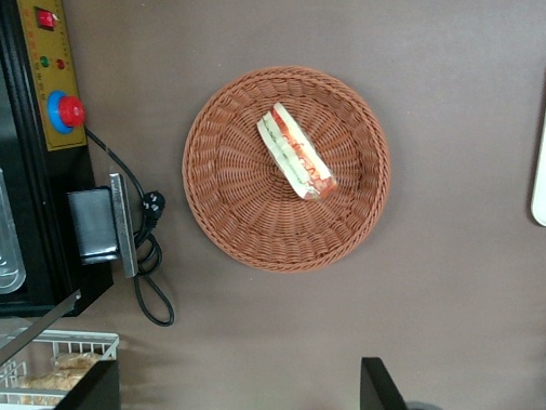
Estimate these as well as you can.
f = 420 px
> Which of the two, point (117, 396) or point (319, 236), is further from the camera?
The more distant is point (319, 236).
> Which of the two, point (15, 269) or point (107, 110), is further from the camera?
The more distant is point (107, 110).
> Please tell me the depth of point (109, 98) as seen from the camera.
The depth is 64.1 centimeters.
